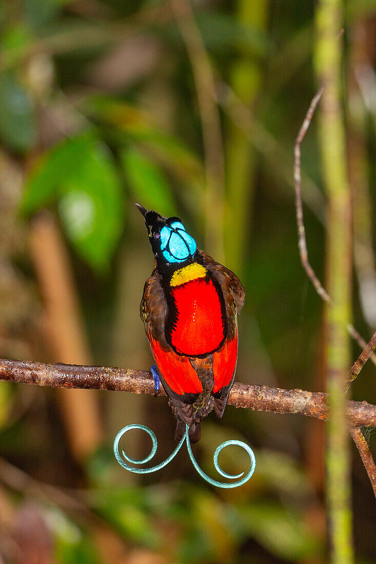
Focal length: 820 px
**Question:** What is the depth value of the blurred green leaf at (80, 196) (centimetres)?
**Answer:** 77.5

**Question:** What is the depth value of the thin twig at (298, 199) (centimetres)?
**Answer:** 45.8

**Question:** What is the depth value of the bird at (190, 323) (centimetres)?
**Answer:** 49.4

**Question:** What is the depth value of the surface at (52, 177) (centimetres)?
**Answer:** 78.4

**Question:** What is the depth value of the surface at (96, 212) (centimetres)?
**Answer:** 77.2

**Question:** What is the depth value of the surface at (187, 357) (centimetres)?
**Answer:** 53.0

